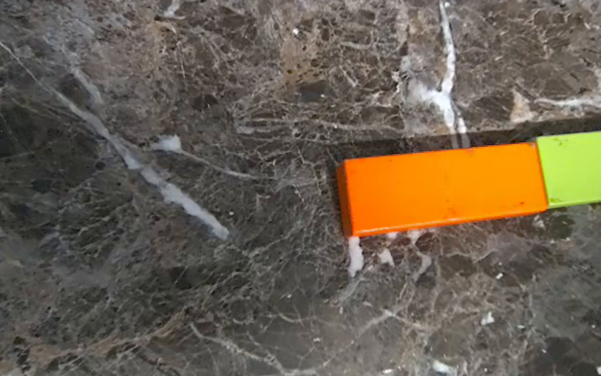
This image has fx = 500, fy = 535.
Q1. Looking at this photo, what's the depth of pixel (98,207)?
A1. roughly 19.5 cm

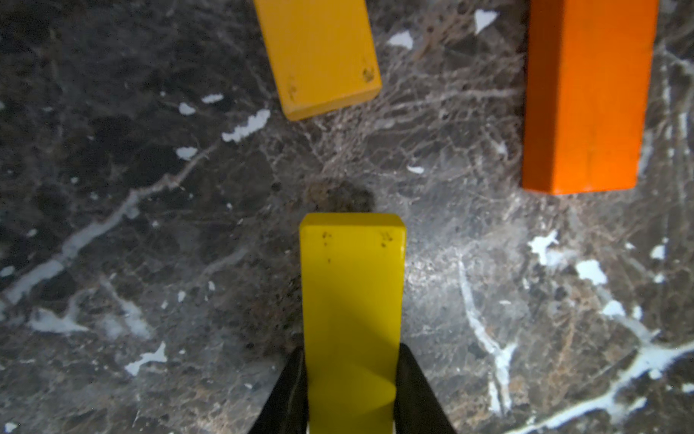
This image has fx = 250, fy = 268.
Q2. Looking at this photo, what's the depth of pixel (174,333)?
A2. roughly 9.7 cm

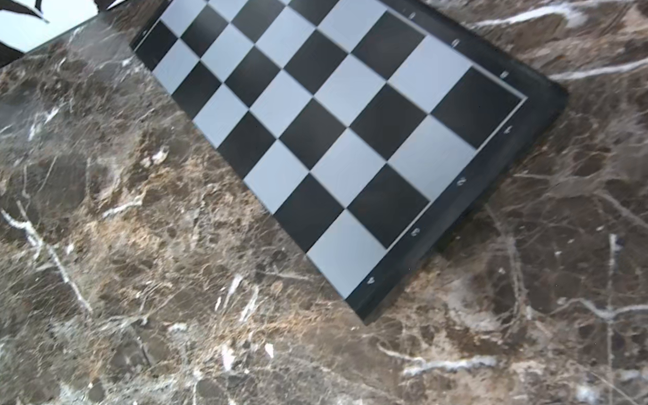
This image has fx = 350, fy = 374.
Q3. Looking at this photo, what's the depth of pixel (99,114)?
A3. roughly 34.4 cm

